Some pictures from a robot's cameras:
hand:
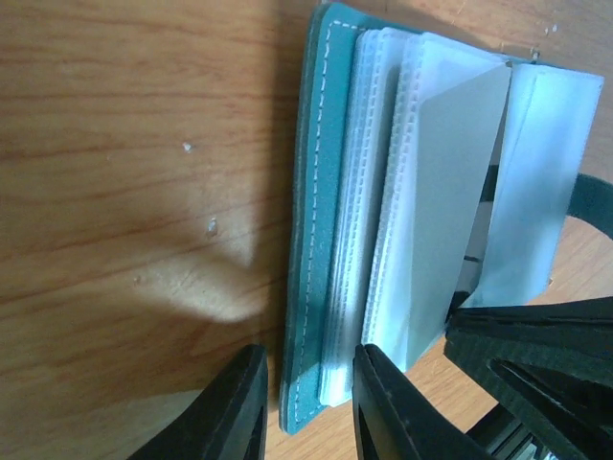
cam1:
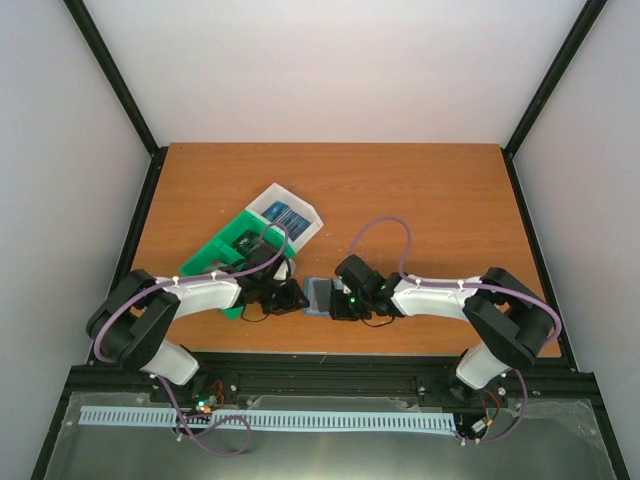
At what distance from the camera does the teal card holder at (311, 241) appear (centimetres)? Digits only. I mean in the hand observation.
8.5

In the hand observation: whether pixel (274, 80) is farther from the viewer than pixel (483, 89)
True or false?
false

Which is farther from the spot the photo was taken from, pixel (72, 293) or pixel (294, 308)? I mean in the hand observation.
pixel (294, 308)

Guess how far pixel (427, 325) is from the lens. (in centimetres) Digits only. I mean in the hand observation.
12.0

